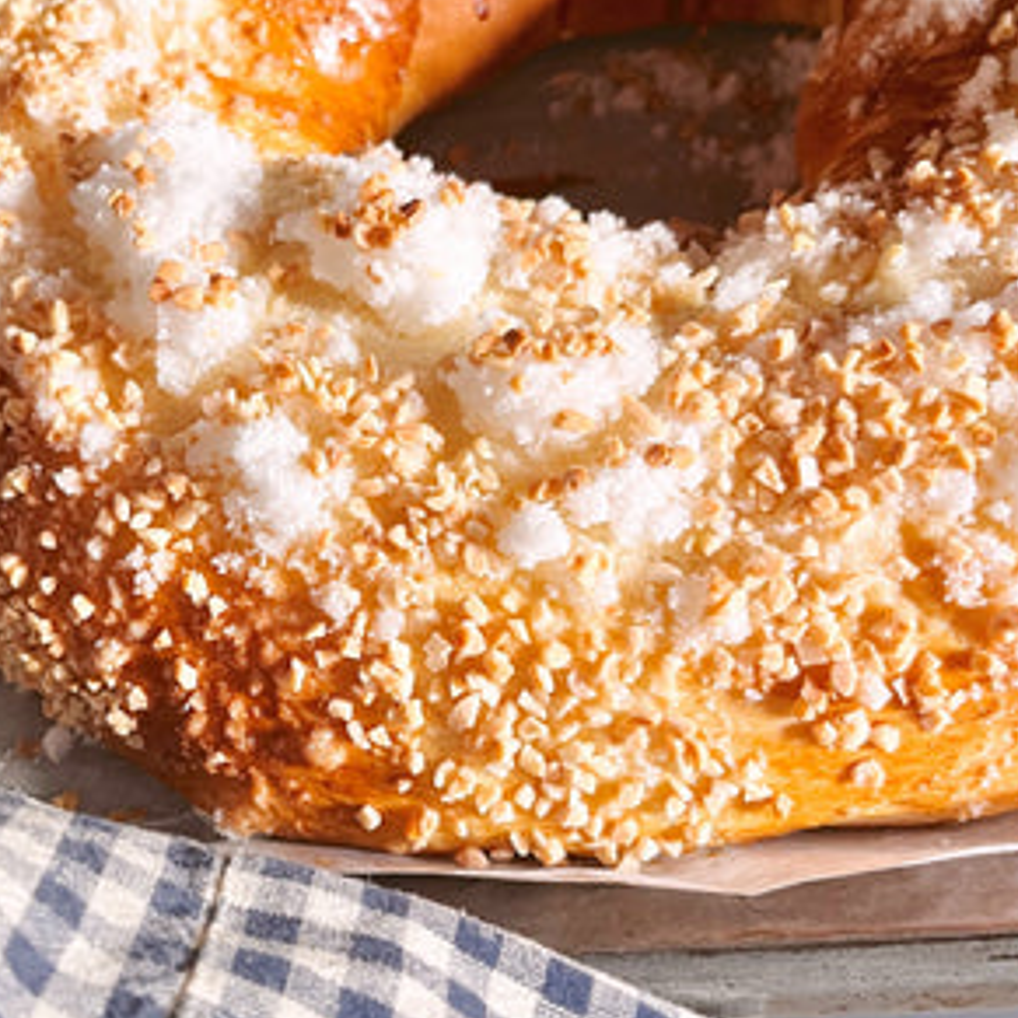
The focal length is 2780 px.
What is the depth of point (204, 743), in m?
0.473
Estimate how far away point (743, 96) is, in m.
0.560
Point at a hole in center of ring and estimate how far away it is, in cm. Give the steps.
Position in the image: (638, 124)
Edges: (400, 141), (795, 113)
Size in the image = √((795 − 400)² + (141 − 113)²) = 396 px
Real size ≈ 8.0 cm
Distance from the camera = focal length × real size / size in the image = 2780 × 8.0 / 396 = 56.2 cm
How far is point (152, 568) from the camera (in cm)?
46.5
